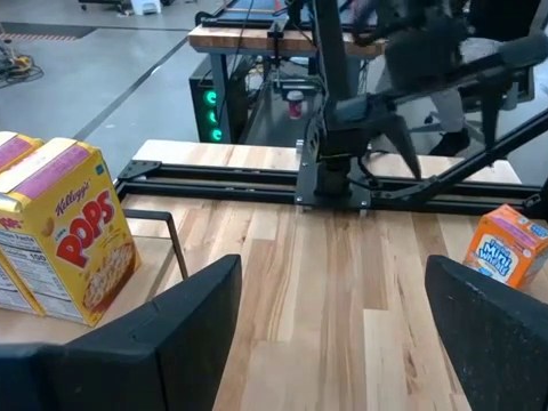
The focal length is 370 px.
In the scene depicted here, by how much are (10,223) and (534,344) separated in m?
0.27

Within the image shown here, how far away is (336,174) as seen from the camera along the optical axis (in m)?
0.60

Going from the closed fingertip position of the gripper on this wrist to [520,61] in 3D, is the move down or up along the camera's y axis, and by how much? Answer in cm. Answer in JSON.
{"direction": "up", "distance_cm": 13.6}

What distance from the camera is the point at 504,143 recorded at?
51.8cm

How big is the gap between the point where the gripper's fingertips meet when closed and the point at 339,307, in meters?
0.39

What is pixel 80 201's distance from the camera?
0.876 feet

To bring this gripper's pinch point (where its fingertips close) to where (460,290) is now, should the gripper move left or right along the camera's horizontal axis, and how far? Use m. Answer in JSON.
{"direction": "right", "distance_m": 0.024}

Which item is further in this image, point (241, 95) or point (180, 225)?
point (241, 95)

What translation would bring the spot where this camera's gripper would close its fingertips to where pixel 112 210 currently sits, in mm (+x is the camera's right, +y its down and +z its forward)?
(-146, -16, 193)

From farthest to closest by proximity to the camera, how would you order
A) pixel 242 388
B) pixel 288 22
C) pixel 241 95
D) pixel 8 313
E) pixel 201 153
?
pixel 241 95
pixel 288 22
pixel 201 153
pixel 242 388
pixel 8 313

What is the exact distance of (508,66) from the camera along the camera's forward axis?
285 mm

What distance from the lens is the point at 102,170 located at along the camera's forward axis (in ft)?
0.93

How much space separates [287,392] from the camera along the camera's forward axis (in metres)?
0.40

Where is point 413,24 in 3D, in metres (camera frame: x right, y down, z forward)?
(0.121, -0.157, 0.311)

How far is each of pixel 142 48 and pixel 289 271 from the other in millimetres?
4360

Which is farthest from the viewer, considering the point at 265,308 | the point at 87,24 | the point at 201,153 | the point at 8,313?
the point at 87,24

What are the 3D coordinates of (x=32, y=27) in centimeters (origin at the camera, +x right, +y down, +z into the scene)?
(-295.0, -217.7, 477.5)

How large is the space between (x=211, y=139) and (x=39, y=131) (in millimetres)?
1410

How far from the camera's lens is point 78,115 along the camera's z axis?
2.94 meters

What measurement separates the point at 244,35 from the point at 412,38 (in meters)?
1.39

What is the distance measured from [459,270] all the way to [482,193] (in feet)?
2.06

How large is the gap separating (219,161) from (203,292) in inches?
26.78

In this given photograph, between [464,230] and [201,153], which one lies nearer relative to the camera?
[464,230]

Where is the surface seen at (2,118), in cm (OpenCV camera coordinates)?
(-202.3, -65.3, 292.9)

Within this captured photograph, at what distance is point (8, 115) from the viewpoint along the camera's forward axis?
2.94m

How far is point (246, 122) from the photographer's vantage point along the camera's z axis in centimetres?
224.6

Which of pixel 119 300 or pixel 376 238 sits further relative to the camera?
pixel 376 238
